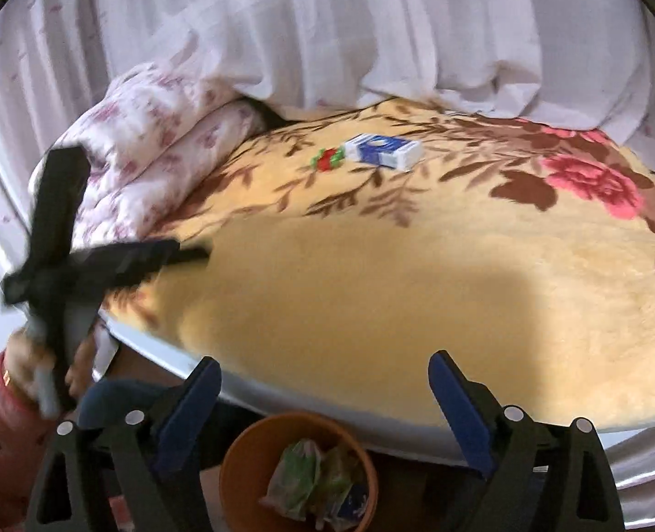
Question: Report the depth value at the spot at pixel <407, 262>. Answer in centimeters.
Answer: Approx. 22 centimeters.

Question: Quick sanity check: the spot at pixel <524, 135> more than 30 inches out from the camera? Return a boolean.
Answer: False

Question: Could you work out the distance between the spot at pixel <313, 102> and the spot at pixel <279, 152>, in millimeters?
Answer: Approx. 222 millimeters.

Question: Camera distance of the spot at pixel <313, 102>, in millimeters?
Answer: Approx. 624 millimeters.

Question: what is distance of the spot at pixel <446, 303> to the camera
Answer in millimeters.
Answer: Approx. 179 millimeters.

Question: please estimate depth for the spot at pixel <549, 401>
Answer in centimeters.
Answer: Approx. 11 centimeters.

